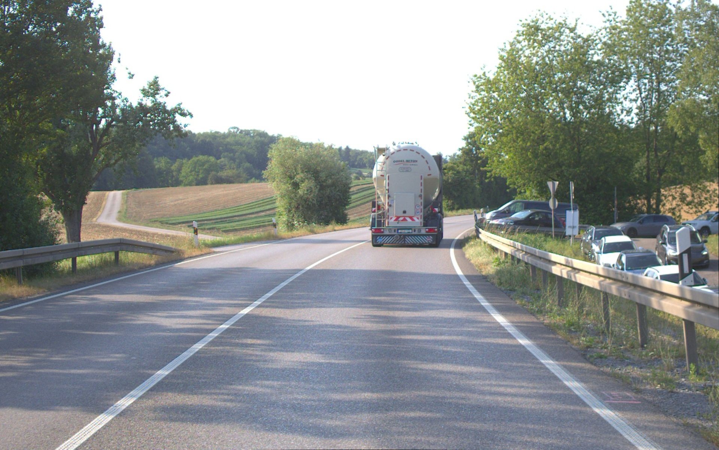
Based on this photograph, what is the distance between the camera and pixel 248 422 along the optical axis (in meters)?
9.00

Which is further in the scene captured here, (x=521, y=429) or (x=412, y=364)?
(x=412, y=364)

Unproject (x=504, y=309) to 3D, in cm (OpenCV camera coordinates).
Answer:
(212, 128, 1850)

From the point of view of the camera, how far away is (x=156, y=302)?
781 inches

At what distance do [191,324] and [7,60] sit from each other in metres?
14.8

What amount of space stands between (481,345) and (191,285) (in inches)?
431

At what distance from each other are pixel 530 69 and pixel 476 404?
70.1 meters

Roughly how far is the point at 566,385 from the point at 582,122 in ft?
220

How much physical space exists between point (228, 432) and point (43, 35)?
2135cm

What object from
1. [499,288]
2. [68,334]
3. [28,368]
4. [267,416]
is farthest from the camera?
[499,288]

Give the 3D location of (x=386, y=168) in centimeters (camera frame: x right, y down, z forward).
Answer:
(107, -187, 4681)

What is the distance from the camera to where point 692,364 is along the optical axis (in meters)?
12.7

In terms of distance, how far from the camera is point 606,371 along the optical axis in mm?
11796

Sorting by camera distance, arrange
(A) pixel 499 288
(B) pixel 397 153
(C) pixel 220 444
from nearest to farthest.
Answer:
(C) pixel 220 444, (A) pixel 499 288, (B) pixel 397 153

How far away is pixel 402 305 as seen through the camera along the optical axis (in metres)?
19.1

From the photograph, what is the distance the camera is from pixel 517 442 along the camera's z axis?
822 centimetres

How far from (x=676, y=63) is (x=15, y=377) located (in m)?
70.7

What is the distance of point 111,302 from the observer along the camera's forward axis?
19811mm

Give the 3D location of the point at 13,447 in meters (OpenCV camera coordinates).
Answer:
(-2.13, 1.40, 7.98)

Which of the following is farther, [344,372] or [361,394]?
[344,372]

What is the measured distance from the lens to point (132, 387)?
10.7 metres

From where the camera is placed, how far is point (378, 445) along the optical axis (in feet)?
26.5

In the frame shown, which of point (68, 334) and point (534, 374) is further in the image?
point (68, 334)
